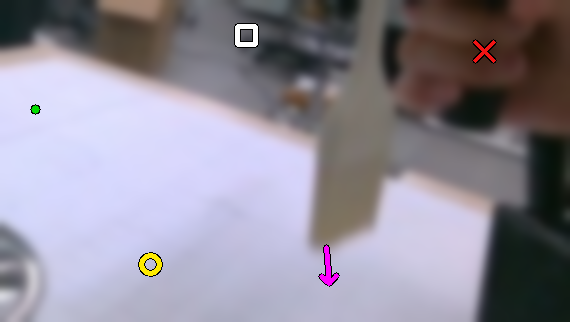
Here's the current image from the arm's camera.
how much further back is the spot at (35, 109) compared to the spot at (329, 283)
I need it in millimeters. 138
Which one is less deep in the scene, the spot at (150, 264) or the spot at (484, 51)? spot at (484, 51)
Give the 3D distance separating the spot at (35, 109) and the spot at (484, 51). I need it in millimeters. 407
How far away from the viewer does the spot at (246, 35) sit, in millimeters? 4036
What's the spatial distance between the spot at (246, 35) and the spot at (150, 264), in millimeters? 3748
